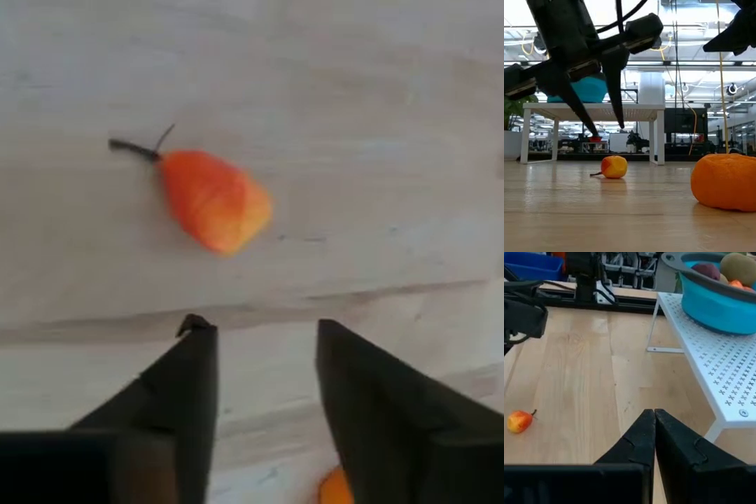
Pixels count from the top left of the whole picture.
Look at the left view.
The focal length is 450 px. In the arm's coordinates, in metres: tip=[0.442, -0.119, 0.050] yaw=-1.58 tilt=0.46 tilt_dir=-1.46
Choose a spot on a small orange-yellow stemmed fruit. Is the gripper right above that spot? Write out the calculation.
Small orange-yellow stemmed fruit: at (211, 199)
Where the gripper would land: (189, 276)
Offset right in the picture ≈ 0.000 m
Offset up in the picture ≈ 0.029 m
Picture right, in the arm's axes = (cos(yaw), sin(yaw)) = (cos(-1.58), sin(-1.58)) = (-0.009, -1.000)
Picture up, in the arm's axes = (-sin(yaw), cos(yaw)) = (1.000, -0.009)
Move = offset right × picture right + offset up × picture up = 0.000 × (-0.009, -1.000) + 0.029 × (1.000, -0.009) = (0.029, 0.000) m
Target = tip + move = (0.442, -0.119) + (0.029, 0.000) = (0.471, -0.119) m
Length of the move = √(0.029² + 0.000²) = 0.029 m
Lined up (within 0.02 m)? 0.029 ≥ 0.02, so no
